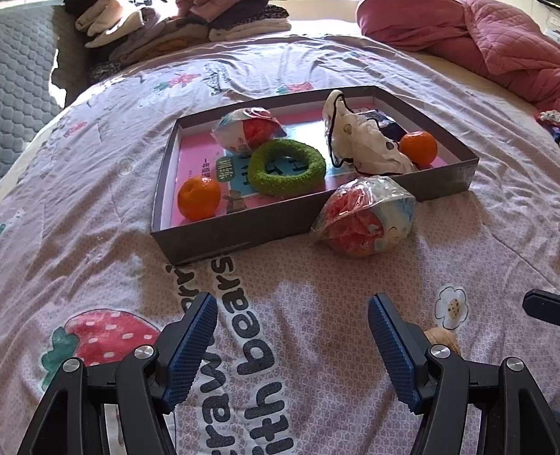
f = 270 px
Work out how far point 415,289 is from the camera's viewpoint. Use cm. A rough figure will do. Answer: 16 centimeters
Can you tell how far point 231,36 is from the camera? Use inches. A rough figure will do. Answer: 38 inches
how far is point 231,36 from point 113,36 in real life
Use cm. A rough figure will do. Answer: 55 centimeters
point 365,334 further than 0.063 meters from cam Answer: Yes
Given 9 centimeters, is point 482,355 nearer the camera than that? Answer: No
